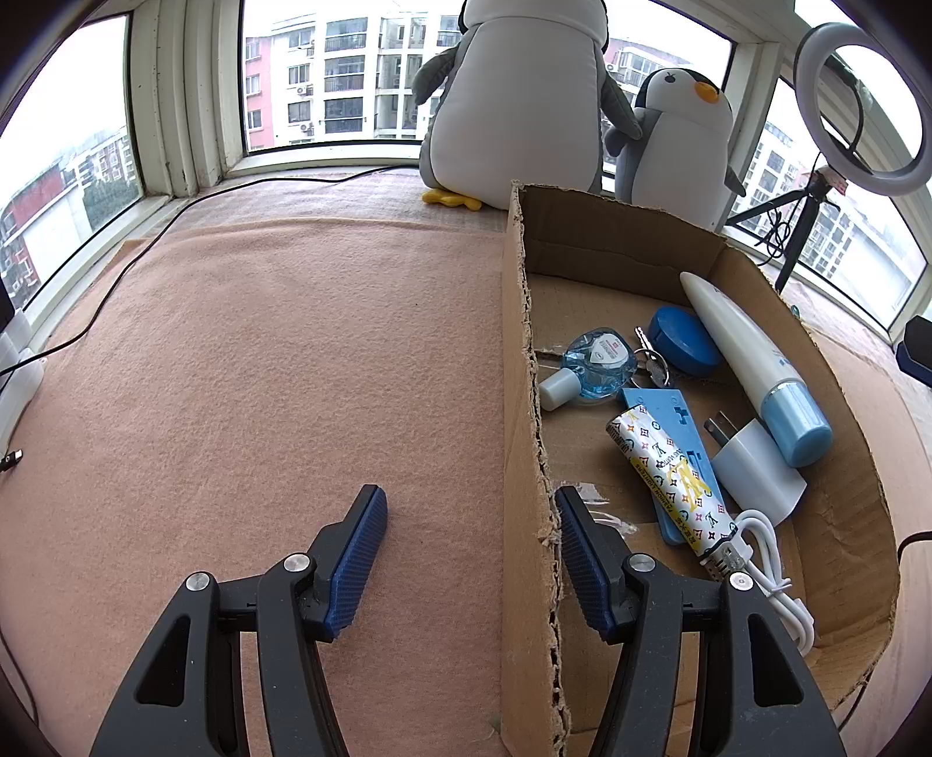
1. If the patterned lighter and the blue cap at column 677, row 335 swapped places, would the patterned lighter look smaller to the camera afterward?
Yes
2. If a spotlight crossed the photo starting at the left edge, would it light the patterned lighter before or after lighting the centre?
After
